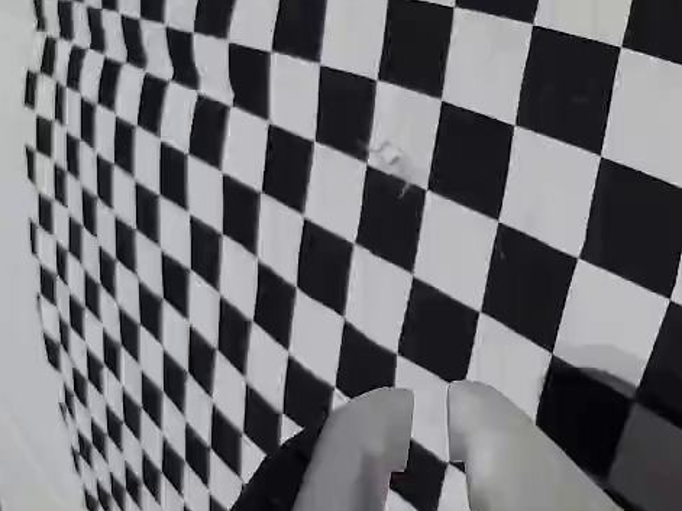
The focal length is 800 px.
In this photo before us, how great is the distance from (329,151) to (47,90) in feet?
0.733

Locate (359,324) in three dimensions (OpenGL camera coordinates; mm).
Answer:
(5, -17, -197)

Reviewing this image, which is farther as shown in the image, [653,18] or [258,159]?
[258,159]

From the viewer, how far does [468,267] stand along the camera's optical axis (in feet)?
0.546

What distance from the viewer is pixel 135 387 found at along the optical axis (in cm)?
32.6

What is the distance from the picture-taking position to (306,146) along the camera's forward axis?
0.664ft

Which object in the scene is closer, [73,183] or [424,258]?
[424,258]

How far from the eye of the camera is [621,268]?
0.449 ft

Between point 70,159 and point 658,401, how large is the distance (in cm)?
28.7

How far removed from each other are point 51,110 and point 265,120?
0.190 meters

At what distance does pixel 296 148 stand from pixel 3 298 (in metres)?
0.364

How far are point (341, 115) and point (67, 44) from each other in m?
0.199

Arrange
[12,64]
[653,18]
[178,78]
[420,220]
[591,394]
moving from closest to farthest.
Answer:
[653,18] < [591,394] < [420,220] < [178,78] < [12,64]

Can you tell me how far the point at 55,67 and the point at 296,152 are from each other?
197 millimetres

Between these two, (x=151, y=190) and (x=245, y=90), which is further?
(x=151, y=190)

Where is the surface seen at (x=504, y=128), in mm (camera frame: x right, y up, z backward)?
(32, 25, -153)

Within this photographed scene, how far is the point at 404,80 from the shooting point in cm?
17.2

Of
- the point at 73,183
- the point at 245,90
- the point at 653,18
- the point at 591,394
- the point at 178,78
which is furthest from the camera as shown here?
the point at 73,183

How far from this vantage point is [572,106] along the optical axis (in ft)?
0.456

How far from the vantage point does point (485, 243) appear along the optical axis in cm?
16.2

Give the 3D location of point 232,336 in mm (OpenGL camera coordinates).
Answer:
(-34, -25, -248)

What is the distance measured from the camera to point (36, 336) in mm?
438

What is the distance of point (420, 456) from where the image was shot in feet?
0.619
